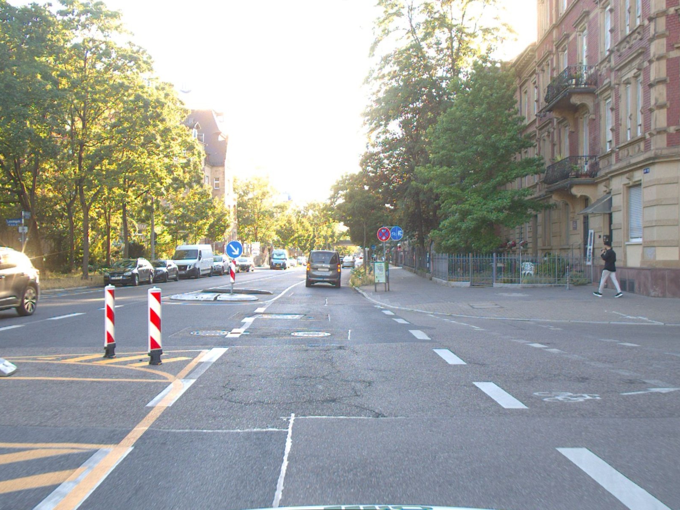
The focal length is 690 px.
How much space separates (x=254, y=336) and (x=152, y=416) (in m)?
6.54

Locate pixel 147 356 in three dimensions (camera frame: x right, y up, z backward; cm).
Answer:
(-291, -147, -1041)

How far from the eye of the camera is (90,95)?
110 feet

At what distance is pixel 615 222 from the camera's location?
25889 mm

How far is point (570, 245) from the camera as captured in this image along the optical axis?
32.3 m

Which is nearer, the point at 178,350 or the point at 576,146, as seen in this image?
the point at 178,350

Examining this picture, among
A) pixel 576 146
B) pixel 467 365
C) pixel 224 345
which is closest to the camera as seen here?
pixel 467 365

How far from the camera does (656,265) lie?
22.0 metres

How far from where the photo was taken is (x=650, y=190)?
22.6 m

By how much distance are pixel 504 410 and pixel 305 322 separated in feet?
30.9

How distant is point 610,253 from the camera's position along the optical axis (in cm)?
2230

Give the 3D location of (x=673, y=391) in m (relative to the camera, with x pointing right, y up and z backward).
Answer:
(3.82, -1.48, -7.84)

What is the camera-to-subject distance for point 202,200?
5703 centimetres

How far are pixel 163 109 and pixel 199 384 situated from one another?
2776 cm

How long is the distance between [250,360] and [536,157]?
25846 mm

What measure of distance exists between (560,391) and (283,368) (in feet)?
11.8

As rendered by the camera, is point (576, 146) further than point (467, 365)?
Yes

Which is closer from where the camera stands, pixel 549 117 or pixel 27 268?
pixel 27 268

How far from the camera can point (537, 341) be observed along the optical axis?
1235 centimetres

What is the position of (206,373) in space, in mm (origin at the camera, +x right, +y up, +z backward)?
(-1733, -1472, -8919)

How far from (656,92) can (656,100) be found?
0.80 feet

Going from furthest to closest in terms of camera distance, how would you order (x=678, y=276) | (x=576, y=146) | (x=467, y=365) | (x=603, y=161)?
(x=576, y=146)
(x=603, y=161)
(x=678, y=276)
(x=467, y=365)

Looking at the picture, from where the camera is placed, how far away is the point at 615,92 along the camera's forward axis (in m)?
25.7
